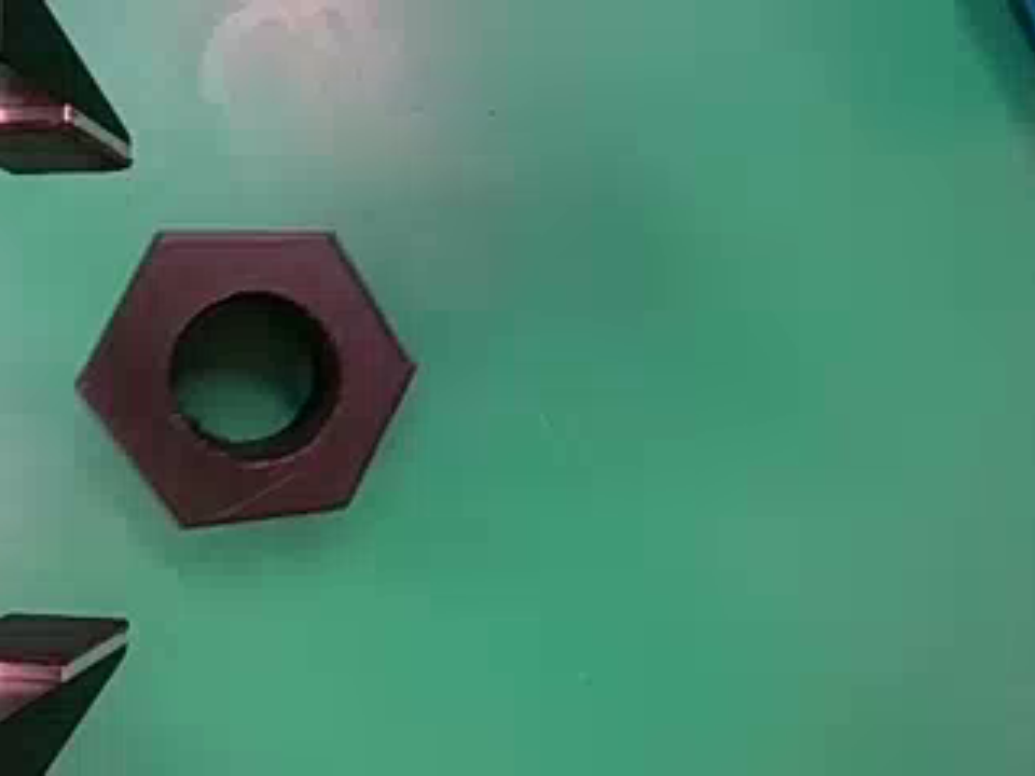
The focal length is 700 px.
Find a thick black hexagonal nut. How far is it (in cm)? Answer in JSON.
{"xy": [295, 473], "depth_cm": 21.2}
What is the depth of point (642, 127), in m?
0.303
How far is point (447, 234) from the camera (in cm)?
27.5
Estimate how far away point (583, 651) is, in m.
0.313
